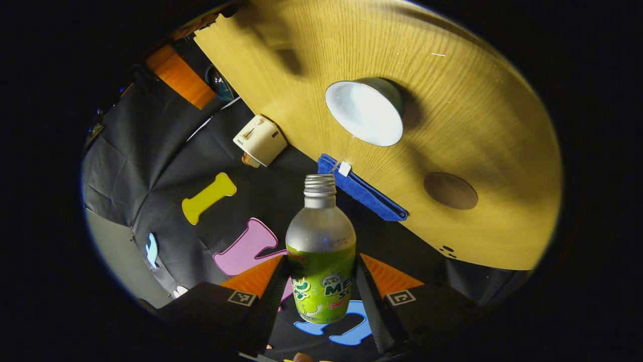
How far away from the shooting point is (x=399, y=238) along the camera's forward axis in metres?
0.490

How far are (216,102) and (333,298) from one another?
2.501ft

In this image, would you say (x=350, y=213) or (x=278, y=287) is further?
(x=350, y=213)

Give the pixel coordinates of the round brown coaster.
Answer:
(450,190)

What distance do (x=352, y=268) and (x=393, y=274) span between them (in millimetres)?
36

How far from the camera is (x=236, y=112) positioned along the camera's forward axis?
21.75 inches

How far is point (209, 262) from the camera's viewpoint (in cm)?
45.3

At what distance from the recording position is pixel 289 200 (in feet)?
1.832

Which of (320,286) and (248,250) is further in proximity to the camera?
(248,250)

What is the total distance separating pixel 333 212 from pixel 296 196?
463 millimetres

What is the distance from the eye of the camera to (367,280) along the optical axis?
8.3 centimetres

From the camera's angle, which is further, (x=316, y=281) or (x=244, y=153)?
(x=244, y=153)

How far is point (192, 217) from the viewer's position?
51.5 cm

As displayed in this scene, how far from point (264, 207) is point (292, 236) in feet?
1.571

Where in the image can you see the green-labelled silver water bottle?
(320, 252)

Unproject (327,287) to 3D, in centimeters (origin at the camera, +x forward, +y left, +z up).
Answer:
(9.9, -0.5, -9.0)

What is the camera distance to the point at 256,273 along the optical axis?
9.0cm

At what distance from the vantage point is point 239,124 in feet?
1.886

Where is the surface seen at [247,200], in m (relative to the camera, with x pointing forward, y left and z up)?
(0.558, 0.274, -0.070)
